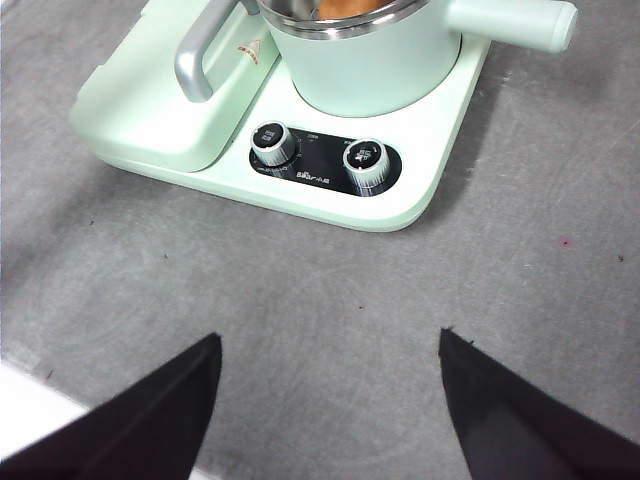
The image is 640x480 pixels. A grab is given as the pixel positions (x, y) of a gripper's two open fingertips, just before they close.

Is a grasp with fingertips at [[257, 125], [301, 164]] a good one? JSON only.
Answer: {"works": true}

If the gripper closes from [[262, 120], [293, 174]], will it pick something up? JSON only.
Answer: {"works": true}

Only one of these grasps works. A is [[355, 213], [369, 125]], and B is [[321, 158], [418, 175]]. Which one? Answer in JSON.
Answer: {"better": "B", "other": "blocked"}

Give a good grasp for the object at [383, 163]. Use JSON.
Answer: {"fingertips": [[334, 176], [402, 156]]}

